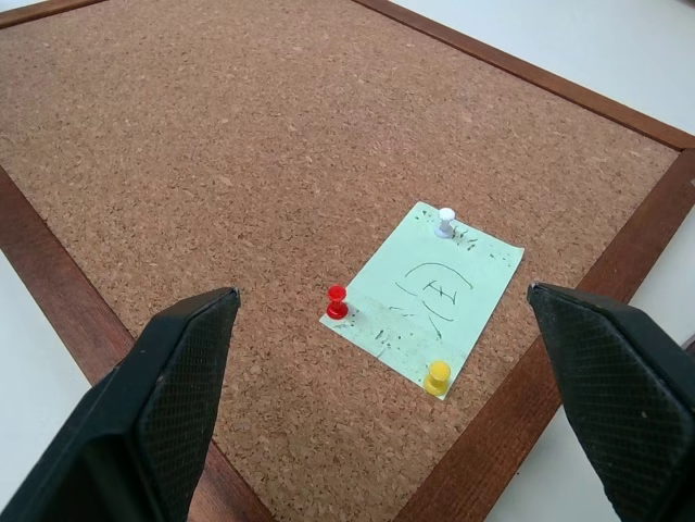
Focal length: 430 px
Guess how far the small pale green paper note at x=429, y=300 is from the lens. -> 16.2 centimeters.
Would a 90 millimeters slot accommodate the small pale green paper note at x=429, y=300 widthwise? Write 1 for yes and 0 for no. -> 1
